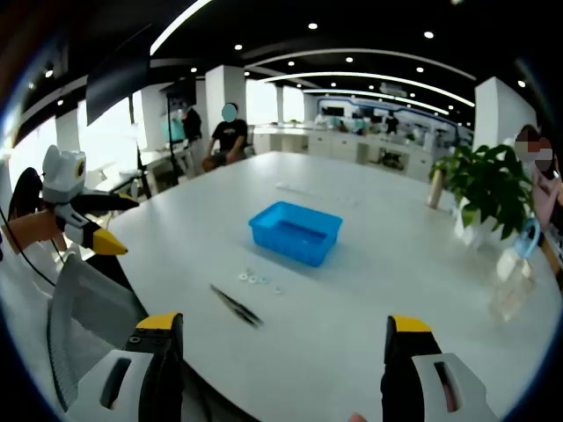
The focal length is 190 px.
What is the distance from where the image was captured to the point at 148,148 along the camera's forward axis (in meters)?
2.882

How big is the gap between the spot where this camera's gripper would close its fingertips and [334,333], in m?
0.156

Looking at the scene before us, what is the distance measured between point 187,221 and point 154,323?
0.467 metres

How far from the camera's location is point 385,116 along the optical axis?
3.752 metres

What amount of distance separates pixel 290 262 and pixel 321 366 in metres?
0.206

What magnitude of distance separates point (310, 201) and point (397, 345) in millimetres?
532

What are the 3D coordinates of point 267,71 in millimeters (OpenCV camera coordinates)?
(-375, -3674, 3324)

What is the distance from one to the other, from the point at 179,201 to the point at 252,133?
80.88 inches

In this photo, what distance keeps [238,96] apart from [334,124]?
2.504 meters

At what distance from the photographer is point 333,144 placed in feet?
7.800

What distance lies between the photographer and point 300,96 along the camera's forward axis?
196.24 inches

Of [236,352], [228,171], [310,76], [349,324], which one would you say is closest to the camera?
[236,352]

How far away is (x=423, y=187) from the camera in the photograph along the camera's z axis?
0.749m

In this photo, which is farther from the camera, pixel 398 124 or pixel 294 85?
pixel 294 85

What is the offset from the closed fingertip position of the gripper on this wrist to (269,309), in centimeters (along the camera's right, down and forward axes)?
(-2.6, 6.9, 14.4)

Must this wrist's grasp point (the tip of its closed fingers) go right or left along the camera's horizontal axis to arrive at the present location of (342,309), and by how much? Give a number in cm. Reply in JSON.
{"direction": "right", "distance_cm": 8.9}

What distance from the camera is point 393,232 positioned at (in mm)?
436

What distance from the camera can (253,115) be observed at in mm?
4150

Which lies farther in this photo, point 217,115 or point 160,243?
point 217,115

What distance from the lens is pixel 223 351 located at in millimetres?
205

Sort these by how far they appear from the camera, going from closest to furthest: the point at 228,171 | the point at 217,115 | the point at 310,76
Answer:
the point at 228,171 < the point at 217,115 < the point at 310,76

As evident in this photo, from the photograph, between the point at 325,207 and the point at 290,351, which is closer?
the point at 290,351

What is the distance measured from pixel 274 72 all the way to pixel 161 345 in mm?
5068

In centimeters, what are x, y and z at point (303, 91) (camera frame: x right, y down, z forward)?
(63.7, -436.6, 494.0)

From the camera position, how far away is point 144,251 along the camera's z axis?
37.3cm

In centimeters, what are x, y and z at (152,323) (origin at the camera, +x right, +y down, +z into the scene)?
(-7.5, 5.7, 7.6)

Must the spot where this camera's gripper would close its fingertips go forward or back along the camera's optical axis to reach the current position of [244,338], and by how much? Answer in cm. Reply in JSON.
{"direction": "forward", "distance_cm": 10.0}
